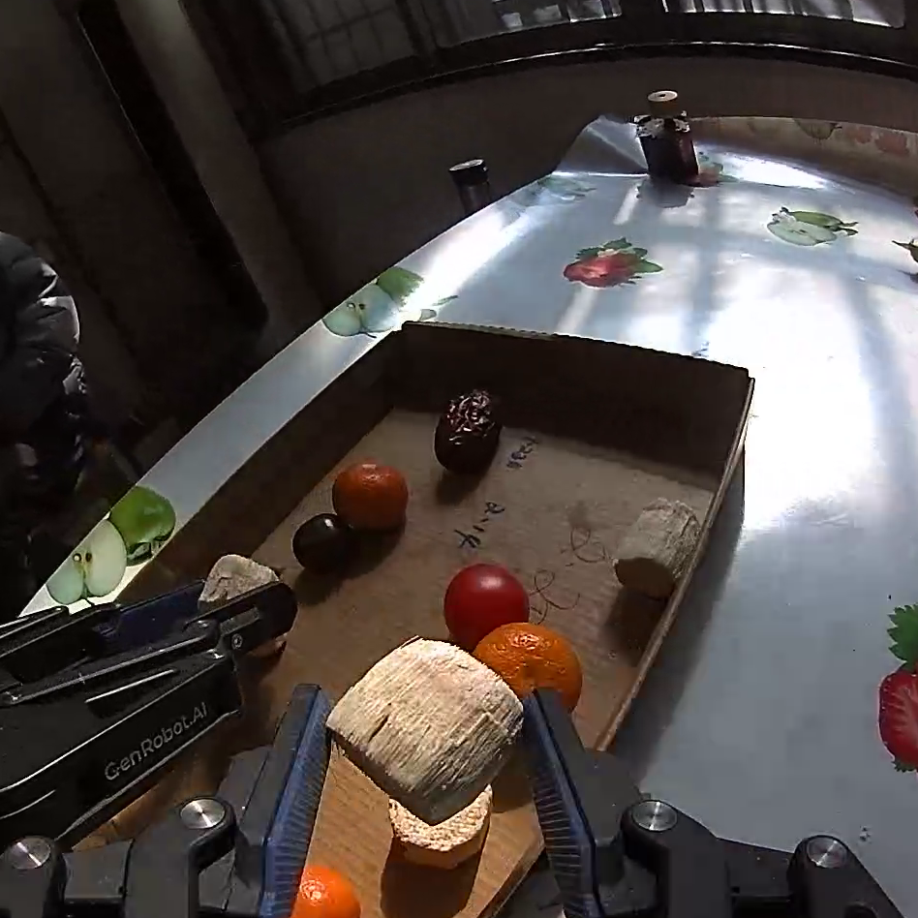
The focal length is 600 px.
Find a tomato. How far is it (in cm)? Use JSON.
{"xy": [486, 600], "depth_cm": 19.6}
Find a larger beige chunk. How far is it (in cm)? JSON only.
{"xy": [427, 722], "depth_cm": 10.9}
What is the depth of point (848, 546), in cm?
18.9
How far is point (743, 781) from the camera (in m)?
0.15
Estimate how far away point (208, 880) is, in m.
0.07
